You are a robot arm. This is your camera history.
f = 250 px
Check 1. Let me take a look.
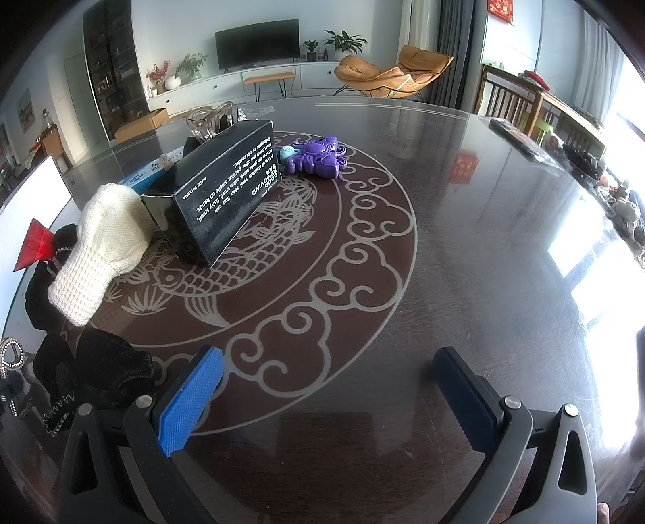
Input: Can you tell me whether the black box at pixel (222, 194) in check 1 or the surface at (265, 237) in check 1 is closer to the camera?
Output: black box at pixel (222, 194) in check 1
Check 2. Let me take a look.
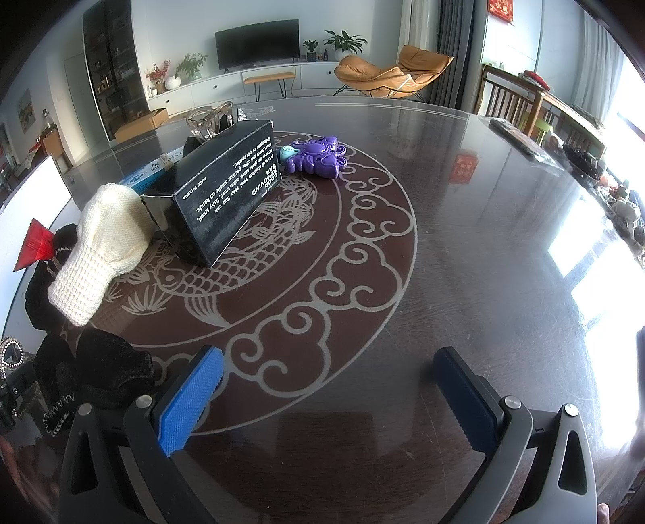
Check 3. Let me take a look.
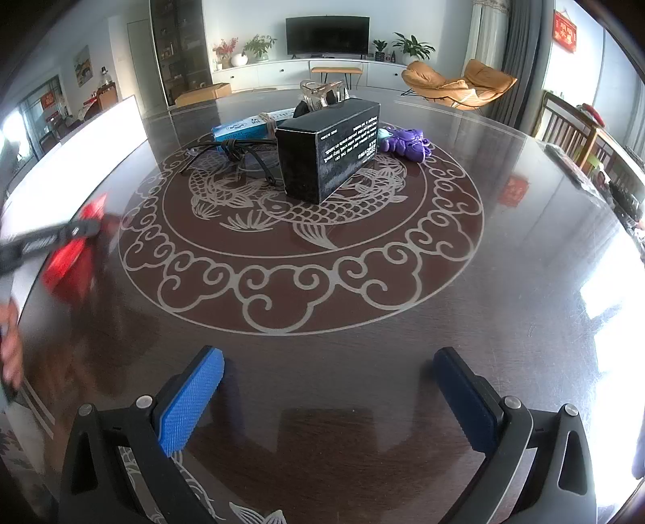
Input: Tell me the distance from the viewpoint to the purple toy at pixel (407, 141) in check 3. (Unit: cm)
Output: 21.4
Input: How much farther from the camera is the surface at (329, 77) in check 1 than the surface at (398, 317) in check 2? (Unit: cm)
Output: 178.6
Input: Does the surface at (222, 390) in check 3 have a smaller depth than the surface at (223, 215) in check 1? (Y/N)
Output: Y
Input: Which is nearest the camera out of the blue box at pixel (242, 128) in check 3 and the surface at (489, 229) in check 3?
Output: surface at (489, 229) in check 3
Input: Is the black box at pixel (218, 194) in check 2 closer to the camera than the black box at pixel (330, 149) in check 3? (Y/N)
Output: Y
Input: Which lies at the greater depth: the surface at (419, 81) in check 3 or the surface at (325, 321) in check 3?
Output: surface at (419, 81) in check 3
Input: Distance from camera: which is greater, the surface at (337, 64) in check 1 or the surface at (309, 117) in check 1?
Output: surface at (337, 64) in check 1
